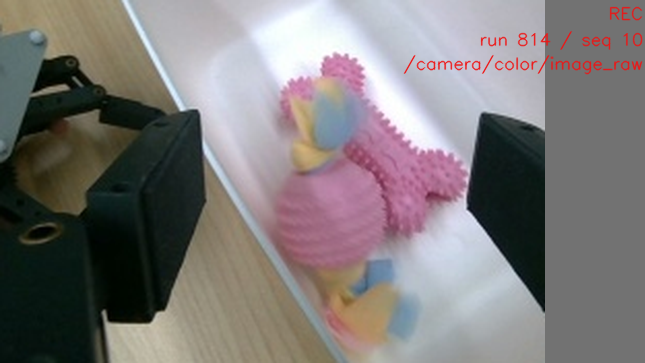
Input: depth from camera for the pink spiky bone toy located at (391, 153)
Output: 10 in
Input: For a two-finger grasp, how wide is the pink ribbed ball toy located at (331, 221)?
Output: 2 in
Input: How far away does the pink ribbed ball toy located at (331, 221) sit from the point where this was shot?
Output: 9 in
